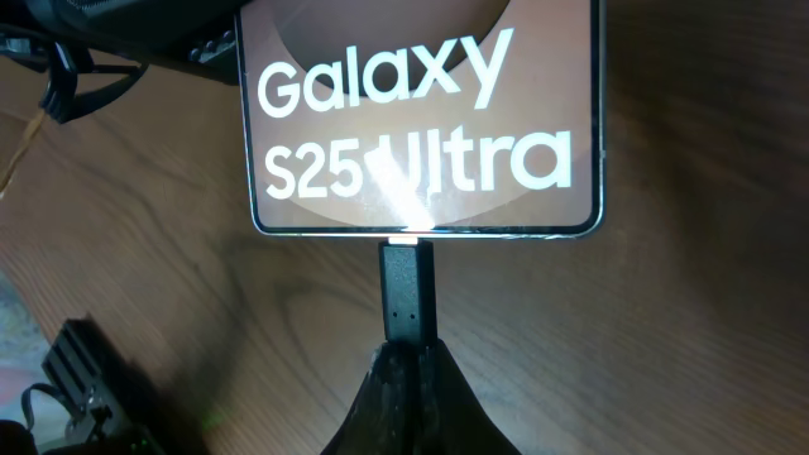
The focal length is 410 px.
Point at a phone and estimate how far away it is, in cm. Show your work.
Pixel: (422, 103)
Edge pixels: (244, 118), (602, 118)
Span in the image = 602 - 244 = 358 px
True span ≈ 7.5 cm
Distance = focal length · true span / span in the image = 410 · 7.5 / 358 = 8.6 cm
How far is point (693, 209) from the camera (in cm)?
24.4
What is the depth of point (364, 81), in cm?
8.2
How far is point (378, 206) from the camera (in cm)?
8.5
